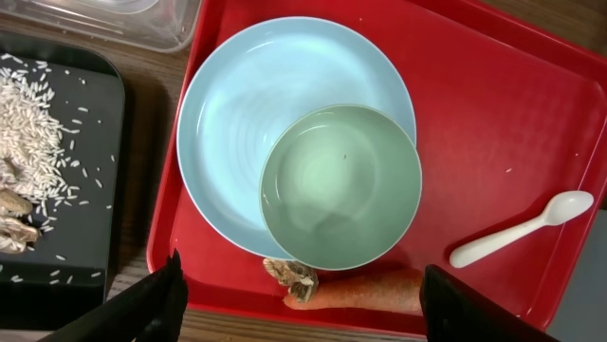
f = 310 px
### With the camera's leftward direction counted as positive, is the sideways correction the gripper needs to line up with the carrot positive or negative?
negative

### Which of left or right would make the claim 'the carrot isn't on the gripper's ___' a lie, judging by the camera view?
right

